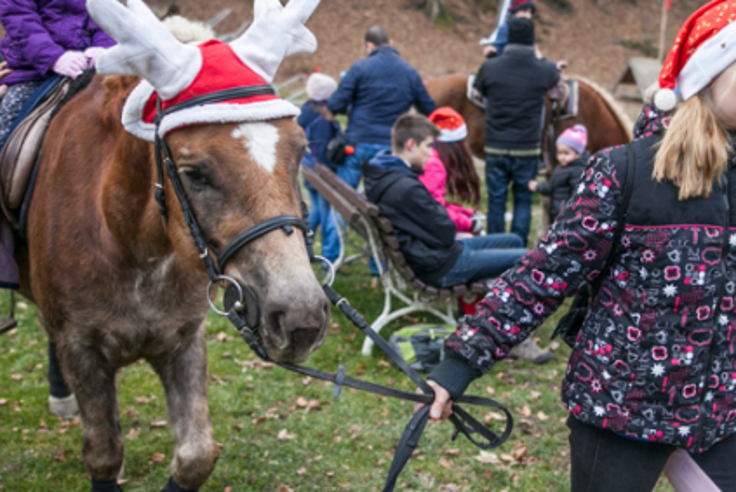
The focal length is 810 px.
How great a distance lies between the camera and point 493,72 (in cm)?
818

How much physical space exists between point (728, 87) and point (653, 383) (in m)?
0.84

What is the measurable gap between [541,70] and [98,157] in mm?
5790

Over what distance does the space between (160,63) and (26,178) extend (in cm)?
144

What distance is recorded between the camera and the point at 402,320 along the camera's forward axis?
271 inches

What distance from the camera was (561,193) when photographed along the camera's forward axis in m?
7.21

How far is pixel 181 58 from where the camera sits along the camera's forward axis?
2539 mm

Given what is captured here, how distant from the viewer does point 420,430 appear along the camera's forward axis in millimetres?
2343

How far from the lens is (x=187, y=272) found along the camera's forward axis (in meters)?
3.22

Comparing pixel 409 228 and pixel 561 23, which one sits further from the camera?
pixel 561 23

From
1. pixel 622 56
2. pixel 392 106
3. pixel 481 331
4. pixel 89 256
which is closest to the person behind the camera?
pixel 481 331

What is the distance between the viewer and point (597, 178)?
2.20 meters

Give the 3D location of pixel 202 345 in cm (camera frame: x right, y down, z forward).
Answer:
(-71, 44, 364)

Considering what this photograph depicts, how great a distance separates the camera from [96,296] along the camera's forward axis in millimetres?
3200

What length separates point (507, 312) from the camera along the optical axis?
224cm

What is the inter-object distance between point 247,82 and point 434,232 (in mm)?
3303

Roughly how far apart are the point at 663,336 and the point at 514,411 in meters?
3.22

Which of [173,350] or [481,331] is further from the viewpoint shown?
[173,350]

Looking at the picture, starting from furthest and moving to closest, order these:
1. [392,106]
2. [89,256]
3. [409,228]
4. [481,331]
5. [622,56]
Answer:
[622,56] → [392,106] → [409,228] → [89,256] → [481,331]

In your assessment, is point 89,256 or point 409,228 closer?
point 89,256

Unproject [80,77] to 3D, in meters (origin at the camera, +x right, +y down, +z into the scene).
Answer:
(-1.26, -0.75, 3.79)

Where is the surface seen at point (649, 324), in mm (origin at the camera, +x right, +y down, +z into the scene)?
(764, 212, 2122)

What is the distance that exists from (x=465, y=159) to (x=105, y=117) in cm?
599
